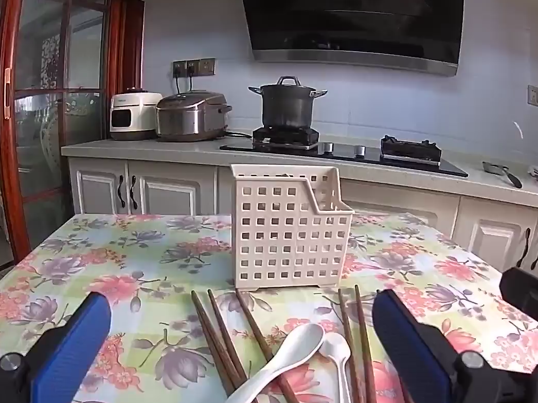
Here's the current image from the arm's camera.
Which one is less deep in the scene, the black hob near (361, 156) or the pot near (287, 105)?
black hob
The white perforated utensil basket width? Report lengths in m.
0.144
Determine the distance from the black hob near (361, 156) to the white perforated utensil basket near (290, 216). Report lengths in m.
0.642
